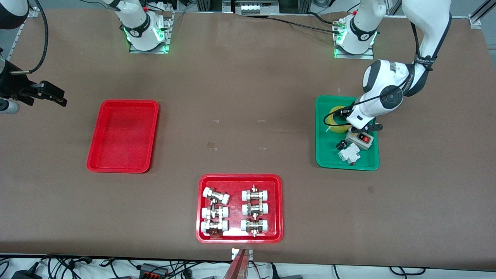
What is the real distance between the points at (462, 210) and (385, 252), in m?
0.37
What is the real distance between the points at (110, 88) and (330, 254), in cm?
121.1
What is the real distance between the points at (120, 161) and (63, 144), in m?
0.28
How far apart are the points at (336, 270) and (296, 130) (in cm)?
57.5
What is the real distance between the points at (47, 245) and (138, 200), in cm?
36.8
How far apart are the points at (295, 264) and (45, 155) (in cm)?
114.1
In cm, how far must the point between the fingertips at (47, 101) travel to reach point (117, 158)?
42.2
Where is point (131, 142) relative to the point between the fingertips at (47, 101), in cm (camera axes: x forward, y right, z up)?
40.3, 4.9, -11.7
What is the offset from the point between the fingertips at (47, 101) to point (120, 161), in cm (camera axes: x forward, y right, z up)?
37.5, 1.5, -20.1
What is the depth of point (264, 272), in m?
0.95
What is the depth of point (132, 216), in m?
1.01
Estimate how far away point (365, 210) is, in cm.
101.8
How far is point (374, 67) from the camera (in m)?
0.80
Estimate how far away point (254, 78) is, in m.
1.22
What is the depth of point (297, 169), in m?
1.08
